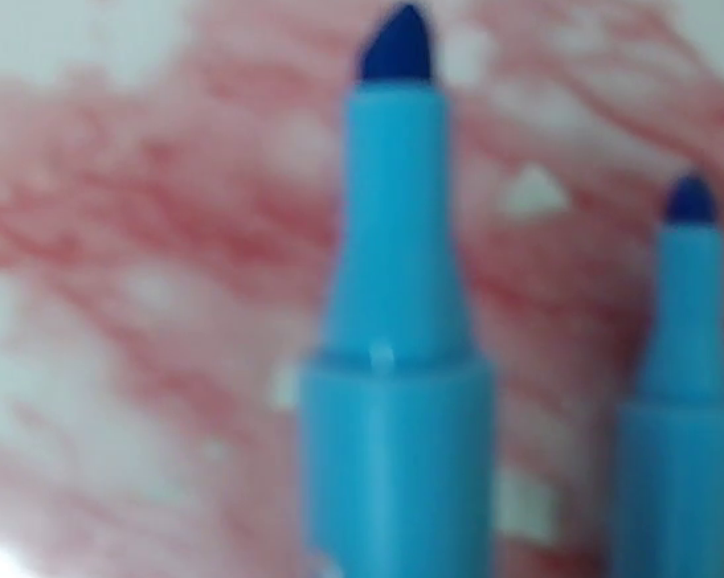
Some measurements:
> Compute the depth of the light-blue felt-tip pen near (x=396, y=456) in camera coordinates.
6.0 cm from the camera.
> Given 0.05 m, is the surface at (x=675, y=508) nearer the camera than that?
no
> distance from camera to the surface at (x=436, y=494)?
Close to 6.0 cm.
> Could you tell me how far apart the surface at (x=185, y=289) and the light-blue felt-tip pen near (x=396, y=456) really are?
Looks like 5.7 cm.
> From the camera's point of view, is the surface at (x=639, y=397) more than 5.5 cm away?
yes
